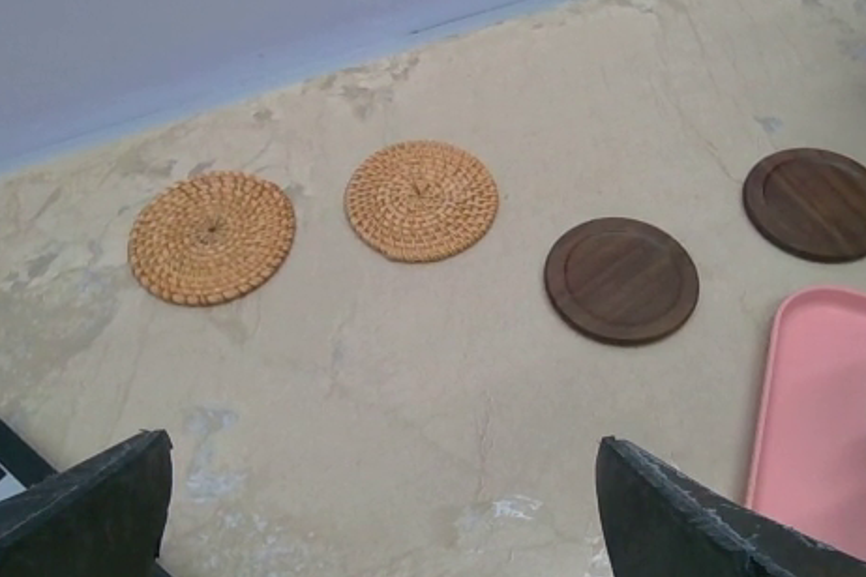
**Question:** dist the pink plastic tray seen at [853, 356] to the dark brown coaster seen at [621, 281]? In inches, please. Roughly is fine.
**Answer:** 5 inches.

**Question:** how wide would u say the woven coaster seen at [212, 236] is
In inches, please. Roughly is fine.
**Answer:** 4 inches.

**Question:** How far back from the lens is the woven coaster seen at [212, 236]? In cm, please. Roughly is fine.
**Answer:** 47 centimetres.

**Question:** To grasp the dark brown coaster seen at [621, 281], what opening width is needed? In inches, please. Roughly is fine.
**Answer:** 3 inches.

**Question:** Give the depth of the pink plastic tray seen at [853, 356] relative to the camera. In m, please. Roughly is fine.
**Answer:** 0.40 metres.

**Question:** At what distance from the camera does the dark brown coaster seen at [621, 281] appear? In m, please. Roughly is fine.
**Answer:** 0.43 metres.

